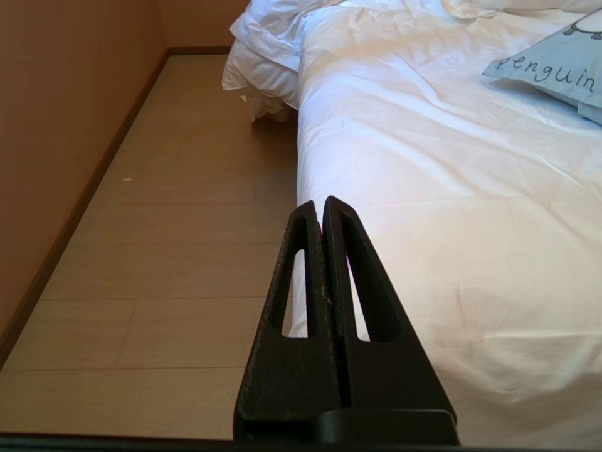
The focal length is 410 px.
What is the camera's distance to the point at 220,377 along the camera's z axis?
2.936ft

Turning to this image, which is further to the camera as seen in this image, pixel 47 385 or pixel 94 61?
pixel 94 61

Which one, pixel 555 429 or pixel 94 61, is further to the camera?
pixel 94 61

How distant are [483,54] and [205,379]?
2.861 ft

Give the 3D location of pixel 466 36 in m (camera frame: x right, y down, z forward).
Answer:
(0.336, -0.385, 0.829)

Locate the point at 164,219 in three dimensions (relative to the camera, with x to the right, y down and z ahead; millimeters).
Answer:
(-440, -22, 1281)

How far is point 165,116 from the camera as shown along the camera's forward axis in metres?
1.78

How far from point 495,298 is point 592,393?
0.12 m

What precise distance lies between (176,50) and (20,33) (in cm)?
145.3

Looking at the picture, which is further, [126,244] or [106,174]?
[106,174]

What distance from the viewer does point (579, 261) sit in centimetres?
38.2

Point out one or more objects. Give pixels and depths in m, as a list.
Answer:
- pale wooden floor [163,251]: 1.180 m

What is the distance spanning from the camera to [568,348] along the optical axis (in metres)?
0.36

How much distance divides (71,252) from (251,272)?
552mm

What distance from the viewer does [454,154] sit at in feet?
1.64

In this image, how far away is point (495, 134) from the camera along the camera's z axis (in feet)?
1.77

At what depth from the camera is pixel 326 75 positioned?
71.5cm

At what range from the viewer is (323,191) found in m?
0.49
